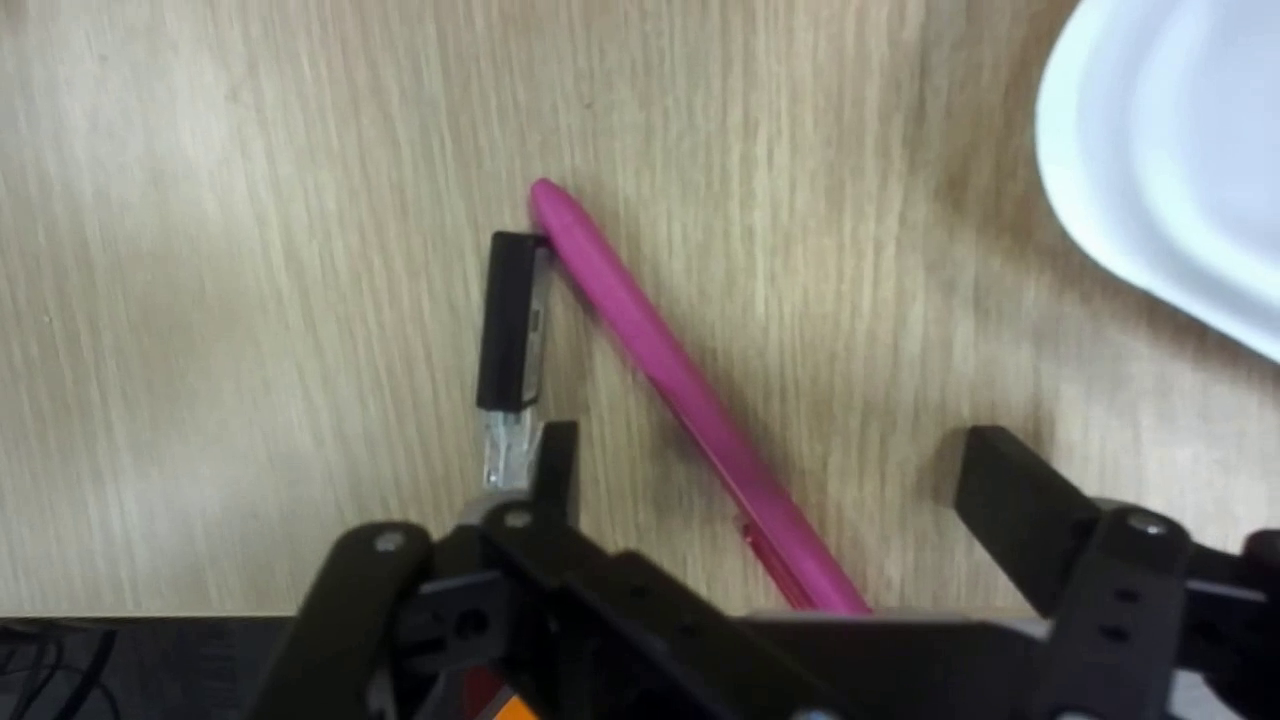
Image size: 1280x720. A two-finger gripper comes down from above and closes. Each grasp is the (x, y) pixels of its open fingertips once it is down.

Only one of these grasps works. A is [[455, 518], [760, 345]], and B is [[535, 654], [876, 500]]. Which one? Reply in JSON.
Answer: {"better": "A", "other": "slips"}

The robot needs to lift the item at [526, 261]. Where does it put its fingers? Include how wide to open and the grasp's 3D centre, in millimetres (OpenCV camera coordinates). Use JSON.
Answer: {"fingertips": [[446, 465], [819, 420]], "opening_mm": 87, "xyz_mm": [-4, 18, 166]}

